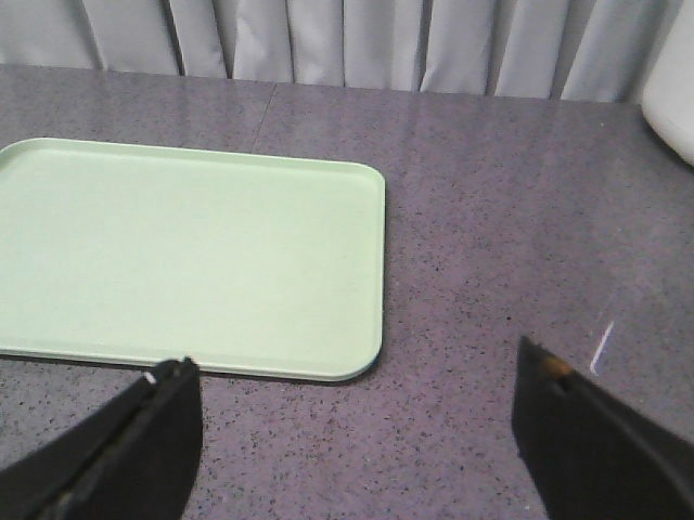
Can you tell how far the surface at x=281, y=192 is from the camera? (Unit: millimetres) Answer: approximately 508 millimetres
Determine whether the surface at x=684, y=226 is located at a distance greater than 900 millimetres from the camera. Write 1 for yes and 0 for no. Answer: 0
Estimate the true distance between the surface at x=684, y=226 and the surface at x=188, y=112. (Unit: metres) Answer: approximately 0.534 metres
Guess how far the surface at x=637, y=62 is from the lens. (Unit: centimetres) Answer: approximately 67.3 centimetres
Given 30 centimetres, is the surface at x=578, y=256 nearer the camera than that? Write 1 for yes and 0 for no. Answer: 0
